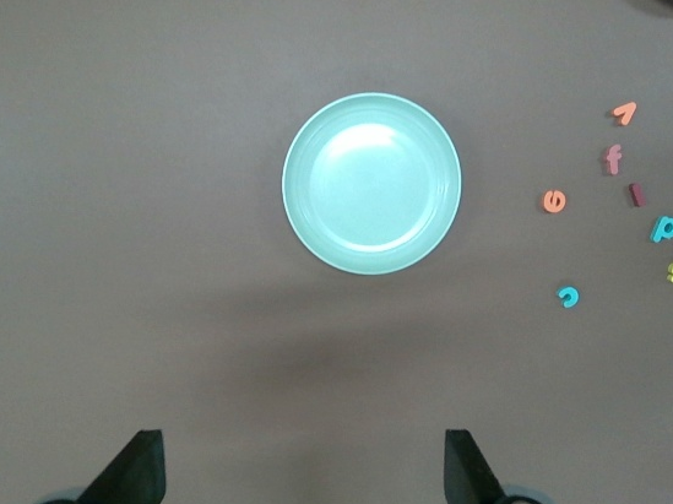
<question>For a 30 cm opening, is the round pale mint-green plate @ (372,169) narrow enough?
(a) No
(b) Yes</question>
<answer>b</answer>
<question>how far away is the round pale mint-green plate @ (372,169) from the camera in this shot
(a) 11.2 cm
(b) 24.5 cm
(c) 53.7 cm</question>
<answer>c</answer>
